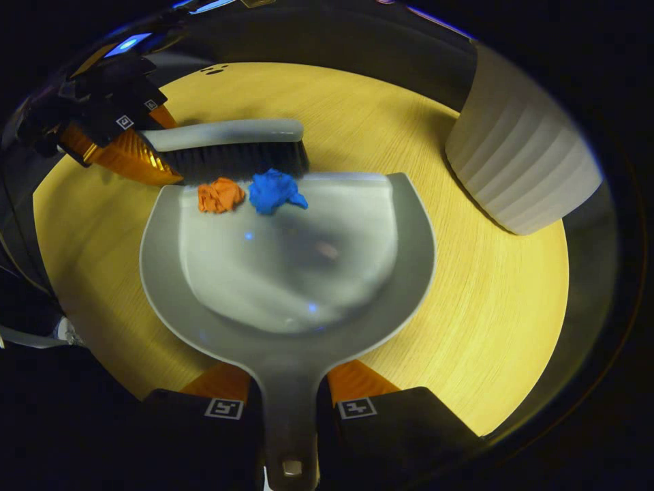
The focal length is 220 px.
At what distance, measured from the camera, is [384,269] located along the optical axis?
152 mm

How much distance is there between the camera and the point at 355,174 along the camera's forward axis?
0.172 meters

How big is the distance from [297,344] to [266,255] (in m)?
0.071

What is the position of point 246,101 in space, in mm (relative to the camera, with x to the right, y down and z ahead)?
(-112, -259, 253)

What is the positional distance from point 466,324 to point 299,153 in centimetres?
21.4

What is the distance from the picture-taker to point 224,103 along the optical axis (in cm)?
25.0

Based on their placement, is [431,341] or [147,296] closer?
[147,296]

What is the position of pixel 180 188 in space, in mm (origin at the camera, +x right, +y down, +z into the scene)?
(-125, -58, 152)

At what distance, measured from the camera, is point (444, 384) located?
129mm

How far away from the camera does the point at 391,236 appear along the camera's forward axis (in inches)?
6.39

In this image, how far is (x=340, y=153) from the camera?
214 millimetres

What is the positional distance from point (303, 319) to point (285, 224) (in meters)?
0.078

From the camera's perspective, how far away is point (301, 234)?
15.6 cm

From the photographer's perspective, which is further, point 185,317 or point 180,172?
point 180,172

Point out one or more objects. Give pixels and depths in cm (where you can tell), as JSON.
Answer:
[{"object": "orange paper ball", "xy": [220, 195], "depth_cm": 15.0}, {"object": "blue paper ball", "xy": [272, 191], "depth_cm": 15.4}, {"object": "yellow wooden table", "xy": [486, 294]}, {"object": "grey dustpan", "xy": [287, 273], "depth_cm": 14.5}]

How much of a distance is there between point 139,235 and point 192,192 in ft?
0.245

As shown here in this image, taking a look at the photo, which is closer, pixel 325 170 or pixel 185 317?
pixel 185 317

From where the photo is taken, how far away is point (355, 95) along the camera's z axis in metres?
0.290
